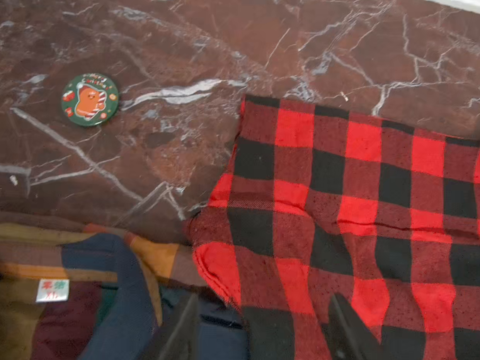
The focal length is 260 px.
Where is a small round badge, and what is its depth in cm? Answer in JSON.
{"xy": [89, 102], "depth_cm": 24.0}
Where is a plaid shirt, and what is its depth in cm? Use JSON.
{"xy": [473, 242], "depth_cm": 26.5}
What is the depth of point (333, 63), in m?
0.302
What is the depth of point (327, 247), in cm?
23.2
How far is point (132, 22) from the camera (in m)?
0.274
